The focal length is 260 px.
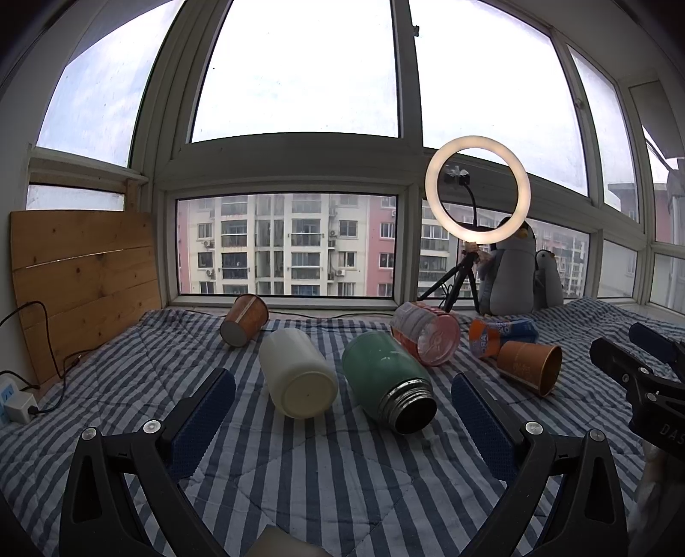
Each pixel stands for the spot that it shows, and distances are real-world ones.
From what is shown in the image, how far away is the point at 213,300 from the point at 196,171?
0.36 m

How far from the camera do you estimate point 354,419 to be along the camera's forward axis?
25.6cm

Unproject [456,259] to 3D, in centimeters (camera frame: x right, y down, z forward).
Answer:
(32.2, -9.6, 70.4)

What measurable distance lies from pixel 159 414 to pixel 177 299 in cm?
53.4

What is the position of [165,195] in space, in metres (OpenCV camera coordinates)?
(-0.500, -0.271, 0.578)

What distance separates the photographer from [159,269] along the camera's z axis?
0.60m

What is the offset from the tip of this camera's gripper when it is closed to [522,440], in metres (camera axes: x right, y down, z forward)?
(0.055, 0.010, -0.073)

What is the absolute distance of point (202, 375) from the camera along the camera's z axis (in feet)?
1.00

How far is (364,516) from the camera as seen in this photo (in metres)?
0.14

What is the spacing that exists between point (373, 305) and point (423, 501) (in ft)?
1.83

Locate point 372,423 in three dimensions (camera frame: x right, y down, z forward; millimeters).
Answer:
(29, 135, 247)

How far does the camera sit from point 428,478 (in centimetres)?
17.0

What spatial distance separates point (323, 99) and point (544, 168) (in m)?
0.80

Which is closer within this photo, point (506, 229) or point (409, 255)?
point (506, 229)

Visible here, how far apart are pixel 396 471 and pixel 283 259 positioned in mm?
606

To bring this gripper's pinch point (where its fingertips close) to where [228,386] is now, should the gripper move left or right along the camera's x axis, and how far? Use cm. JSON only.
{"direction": "left", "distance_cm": 4.9}

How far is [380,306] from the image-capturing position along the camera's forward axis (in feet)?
2.25

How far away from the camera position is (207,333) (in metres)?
0.44

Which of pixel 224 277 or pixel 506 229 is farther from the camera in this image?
pixel 224 277

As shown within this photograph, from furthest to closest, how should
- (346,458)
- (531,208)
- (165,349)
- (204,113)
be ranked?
(531,208), (204,113), (165,349), (346,458)

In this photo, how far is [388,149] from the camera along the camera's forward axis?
0.59 meters

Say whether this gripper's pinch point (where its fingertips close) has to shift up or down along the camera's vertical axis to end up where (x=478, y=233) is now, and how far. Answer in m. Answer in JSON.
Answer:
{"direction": "up", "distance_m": 0.173}

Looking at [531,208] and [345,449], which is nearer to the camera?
[345,449]

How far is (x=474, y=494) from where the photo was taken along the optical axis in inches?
5.61

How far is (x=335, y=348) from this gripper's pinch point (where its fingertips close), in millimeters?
303

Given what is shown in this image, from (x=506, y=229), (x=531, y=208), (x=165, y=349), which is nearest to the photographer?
(x=165, y=349)

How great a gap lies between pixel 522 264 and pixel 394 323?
0.46m
